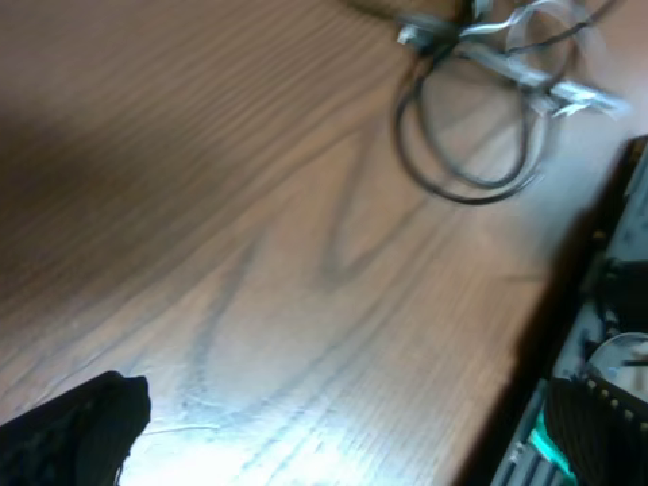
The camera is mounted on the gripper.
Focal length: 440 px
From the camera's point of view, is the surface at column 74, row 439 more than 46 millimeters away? yes
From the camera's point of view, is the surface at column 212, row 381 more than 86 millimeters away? yes
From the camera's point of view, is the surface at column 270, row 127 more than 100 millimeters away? yes
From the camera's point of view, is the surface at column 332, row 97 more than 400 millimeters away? no
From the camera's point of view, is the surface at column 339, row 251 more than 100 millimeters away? yes
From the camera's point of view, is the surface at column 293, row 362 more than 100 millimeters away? yes
